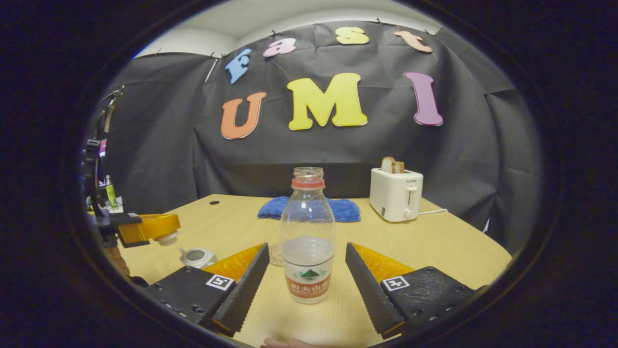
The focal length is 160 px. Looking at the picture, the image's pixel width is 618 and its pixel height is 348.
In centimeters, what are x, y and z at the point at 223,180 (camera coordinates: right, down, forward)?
(-57.3, 1.9, 90.0)

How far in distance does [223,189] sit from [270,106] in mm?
665

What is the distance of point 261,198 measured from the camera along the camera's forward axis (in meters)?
0.737

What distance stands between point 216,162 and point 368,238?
98.6cm

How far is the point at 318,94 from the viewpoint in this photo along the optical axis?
617 millimetres

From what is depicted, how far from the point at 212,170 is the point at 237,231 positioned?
75.5 cm

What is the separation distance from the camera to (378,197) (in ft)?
1.603

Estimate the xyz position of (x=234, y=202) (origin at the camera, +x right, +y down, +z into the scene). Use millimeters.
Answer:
(-369, 133, 676)

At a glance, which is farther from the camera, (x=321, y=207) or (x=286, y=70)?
(x=286, y=70)

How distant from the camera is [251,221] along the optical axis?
46.6 centimetres

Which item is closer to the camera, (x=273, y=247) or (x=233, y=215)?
(x=273, y=247)

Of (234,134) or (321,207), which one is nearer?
(321,207)

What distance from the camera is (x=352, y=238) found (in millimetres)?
352

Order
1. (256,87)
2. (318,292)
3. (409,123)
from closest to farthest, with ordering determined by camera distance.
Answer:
(318,292)
(409,123)
(256,87)

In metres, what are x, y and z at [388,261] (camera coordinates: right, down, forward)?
(0.060, 0.073, 0.092)

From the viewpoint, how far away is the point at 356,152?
23.96 inches

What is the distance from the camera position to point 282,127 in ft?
2.314

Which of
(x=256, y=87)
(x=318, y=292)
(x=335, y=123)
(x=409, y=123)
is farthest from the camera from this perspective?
(x=256, y=87)

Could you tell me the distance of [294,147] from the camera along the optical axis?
693 mm

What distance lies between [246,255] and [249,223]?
1.258 feet

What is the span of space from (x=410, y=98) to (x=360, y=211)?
560mm

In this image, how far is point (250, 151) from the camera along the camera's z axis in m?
0.780

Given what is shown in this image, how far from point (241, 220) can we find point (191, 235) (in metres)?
0.193
